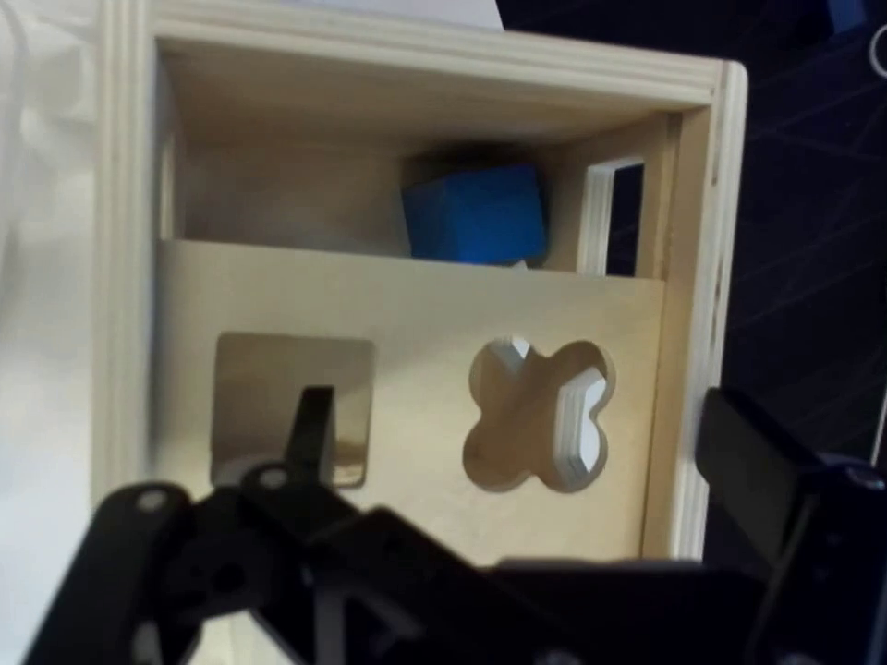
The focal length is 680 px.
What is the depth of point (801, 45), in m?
1.177
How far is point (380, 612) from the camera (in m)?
0.084
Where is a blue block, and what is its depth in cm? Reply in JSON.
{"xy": [471, 211], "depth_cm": 21.5}
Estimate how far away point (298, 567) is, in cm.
10.0
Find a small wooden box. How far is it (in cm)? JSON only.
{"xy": [286, 109], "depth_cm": 18.0}
